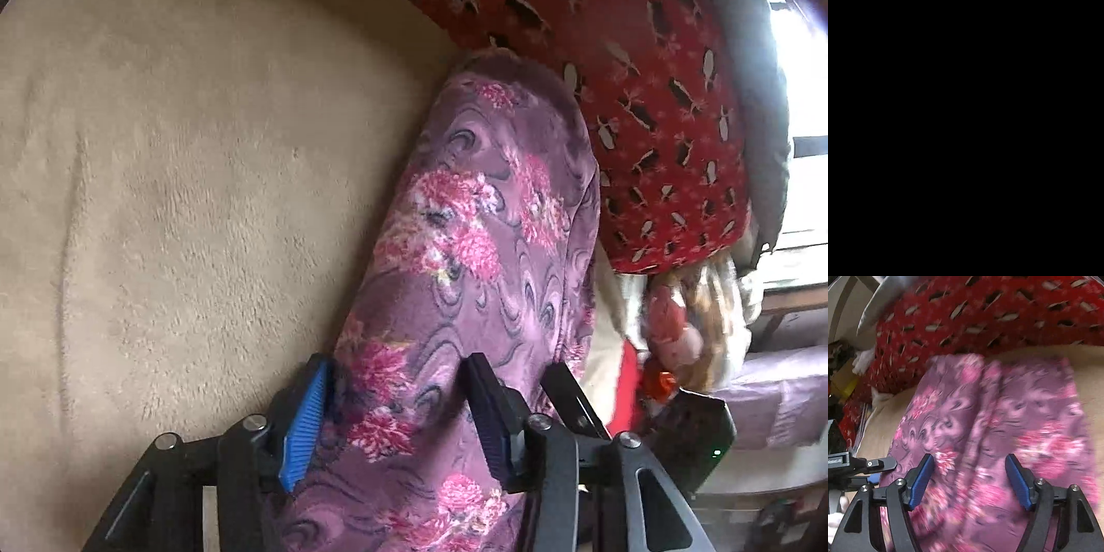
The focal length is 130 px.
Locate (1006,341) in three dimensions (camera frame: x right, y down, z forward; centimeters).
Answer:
(8.8, -16.1, 24.4)

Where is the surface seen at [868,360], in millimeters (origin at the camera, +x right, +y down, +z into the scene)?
(-472, -268, 465)

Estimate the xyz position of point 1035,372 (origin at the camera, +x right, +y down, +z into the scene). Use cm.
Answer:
(8.9, -5.5, 14.6)

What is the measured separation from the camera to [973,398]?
0.138 m

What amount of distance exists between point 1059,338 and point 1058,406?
199mm

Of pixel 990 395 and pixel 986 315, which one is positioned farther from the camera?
pixel 986 315

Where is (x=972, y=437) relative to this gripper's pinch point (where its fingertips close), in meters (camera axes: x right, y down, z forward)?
(0.004, -0.020, 0.002)

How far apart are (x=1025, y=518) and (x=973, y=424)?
10.3cm

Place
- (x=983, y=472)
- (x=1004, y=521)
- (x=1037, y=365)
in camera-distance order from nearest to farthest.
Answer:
(x=1004, y=521) < (x=983, y=472) < (x=1037, y=365)

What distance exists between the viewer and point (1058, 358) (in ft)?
0.452

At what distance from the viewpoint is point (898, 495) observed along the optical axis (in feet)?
0.196

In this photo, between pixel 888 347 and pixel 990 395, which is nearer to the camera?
pixel 990 395

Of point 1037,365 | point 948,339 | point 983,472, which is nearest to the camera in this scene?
point 983,472

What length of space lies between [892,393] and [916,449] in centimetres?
50.0

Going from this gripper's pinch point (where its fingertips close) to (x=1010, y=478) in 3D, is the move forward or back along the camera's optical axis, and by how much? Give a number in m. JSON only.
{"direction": "back", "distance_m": 0.035}

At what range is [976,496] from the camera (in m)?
0.100

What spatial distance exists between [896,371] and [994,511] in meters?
0.498

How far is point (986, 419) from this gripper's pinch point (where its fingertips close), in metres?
0.044

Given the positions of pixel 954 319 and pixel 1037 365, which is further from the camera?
pixel 954 319

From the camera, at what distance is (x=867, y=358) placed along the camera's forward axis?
1.503 feet

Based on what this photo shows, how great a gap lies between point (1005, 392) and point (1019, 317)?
0.180 metres

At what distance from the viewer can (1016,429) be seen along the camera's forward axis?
4.72 inches

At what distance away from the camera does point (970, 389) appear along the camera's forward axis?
0.143 meters

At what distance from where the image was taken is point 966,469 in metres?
0.113

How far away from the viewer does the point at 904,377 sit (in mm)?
432

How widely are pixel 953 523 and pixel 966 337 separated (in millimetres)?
329

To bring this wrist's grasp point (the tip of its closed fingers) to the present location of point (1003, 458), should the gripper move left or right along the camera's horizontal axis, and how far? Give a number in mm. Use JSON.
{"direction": "right", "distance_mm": 31}
